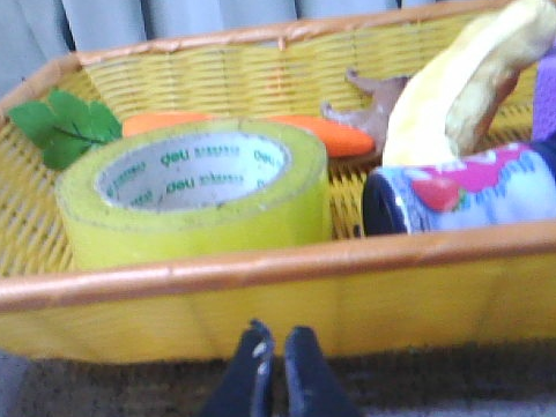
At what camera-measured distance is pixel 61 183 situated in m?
0.229

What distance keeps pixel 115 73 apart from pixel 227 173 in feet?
0.557

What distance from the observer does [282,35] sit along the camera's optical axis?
0.394 metres

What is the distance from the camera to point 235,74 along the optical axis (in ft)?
1.301

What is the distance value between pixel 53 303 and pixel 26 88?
0.720 ft

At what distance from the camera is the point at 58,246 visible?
0.885 feet

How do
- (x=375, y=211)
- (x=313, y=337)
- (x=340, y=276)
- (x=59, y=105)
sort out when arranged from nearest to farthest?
(x=313, y=337), (x=340, y=276), (x=375, y=211), (x=59, y=105)

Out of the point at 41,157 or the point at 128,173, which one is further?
the point at 41,157

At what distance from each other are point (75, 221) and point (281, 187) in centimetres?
7.5

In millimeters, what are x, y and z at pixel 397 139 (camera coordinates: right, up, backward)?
(62, 36, -298)

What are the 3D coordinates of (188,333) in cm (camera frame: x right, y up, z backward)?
(-2.8, -4.0, -17.9)

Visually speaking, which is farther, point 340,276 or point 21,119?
point 21,119

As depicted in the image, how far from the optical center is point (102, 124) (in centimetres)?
33.3

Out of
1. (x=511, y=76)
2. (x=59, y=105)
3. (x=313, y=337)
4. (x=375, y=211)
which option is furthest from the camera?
(x=59, y=105)

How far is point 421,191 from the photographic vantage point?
0.207m

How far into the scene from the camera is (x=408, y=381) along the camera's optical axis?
19.7 centimetres

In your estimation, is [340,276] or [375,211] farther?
[375,211]

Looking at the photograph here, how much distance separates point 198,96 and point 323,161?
0.196 meters

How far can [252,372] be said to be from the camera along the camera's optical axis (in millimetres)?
92

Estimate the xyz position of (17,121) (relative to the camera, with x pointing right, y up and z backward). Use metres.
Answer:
(-0.136, 0.045, -0.296)

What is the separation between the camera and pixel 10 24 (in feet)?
1.935

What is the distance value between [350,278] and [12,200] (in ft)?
0.605

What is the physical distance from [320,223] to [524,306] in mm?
77
